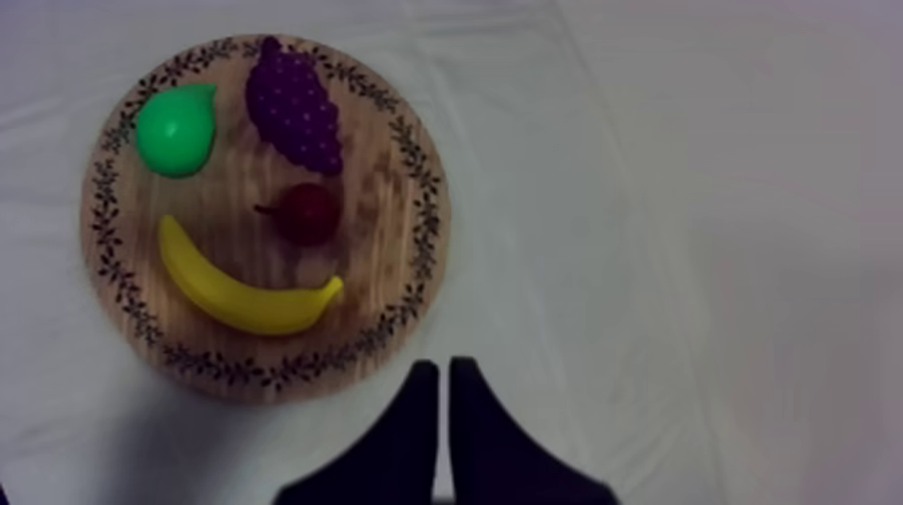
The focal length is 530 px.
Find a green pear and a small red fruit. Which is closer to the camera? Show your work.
Green pear: at (175, 126), depth ~ 31.9 cm
Small red fruit: at (311, 212), depth ~ 36.7 cm
Comparison: 31.9 < 36.7
Closer to the camera: green pear
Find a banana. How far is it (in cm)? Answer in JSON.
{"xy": [242, 296], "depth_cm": 33.9}
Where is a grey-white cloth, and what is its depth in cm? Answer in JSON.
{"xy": [671, 202], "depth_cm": 55.3}
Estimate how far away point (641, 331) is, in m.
0.539
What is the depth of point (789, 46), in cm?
40.4
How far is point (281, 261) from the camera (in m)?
0.386
